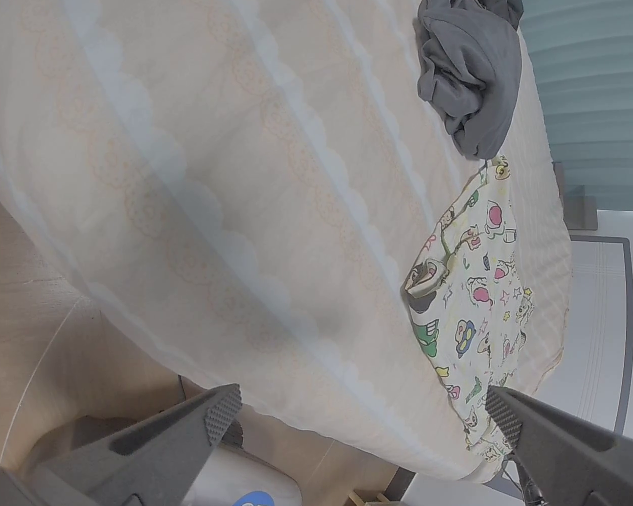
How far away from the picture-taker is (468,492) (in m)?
0.72

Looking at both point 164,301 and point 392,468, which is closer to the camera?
point 164,301

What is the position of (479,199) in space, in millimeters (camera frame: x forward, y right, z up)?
(284, 202, 70)

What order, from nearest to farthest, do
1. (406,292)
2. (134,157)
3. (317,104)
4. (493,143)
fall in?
(134,157) < (317,104) < (406,292) < (493,143)

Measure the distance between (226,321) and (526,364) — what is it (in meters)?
0.86

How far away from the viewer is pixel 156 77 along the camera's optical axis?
0.322 feet

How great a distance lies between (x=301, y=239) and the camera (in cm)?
14.9

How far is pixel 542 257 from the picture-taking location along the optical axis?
0.67m

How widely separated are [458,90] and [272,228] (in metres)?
0.23

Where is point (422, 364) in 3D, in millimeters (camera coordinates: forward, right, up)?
(232, 102, -111)

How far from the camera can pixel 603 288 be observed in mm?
844

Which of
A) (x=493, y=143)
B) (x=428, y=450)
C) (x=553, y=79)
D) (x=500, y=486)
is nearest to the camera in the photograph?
(x=493, y=143)

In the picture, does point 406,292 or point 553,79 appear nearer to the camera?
point 406,292

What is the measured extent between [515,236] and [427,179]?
268 millimetres

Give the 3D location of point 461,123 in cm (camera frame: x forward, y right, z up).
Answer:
(24.6, 15.6, 14.7)

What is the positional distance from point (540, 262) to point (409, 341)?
0.76 m

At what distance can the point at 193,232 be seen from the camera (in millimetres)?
119

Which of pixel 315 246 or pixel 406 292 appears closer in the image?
pixel 315 246

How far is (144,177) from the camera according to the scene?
104 mm

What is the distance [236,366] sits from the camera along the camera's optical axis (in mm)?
147

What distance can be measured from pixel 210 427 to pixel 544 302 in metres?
0.98

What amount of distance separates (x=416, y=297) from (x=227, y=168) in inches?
6.33

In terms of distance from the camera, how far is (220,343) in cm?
13.7
